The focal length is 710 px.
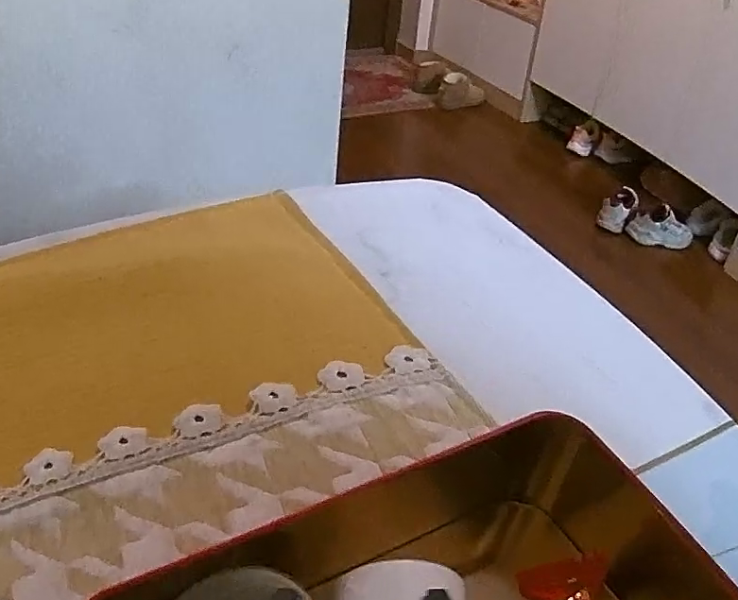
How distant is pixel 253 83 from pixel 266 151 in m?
0.137

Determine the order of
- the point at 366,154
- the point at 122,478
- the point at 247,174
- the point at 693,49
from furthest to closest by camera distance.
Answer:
the point at 366,154 > the point at 693,49 > the point at 247,174 > the point at 122,478

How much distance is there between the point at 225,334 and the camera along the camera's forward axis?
0.350m

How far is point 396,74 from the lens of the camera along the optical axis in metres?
2.811

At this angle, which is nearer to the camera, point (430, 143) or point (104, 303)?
point (104, 303)

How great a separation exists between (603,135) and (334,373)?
226.4 cm

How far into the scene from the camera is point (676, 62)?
1.893 m

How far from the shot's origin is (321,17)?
45.07 inches

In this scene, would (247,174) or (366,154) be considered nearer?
(247,174)

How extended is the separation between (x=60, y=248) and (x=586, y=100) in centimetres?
217.3

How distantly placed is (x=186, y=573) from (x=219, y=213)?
294 millimetres

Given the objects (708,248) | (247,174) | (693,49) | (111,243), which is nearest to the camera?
(111,243)

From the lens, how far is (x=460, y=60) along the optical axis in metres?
2.792

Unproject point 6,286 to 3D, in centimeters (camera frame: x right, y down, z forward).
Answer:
(-20.4, -1.5, 36.5)

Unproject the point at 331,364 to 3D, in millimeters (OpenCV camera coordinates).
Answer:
(-18, 31, 341)

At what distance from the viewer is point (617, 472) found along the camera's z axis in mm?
227

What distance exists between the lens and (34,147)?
100.9cm

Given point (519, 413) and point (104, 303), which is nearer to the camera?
point (519, 413)

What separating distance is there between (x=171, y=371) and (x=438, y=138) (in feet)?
7.201

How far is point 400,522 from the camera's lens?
0.229 metres

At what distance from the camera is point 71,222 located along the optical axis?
3.653 feet

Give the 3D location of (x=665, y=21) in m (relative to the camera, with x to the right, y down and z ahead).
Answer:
(0.868, -0.871, 1.879)

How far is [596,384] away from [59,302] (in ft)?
0.950
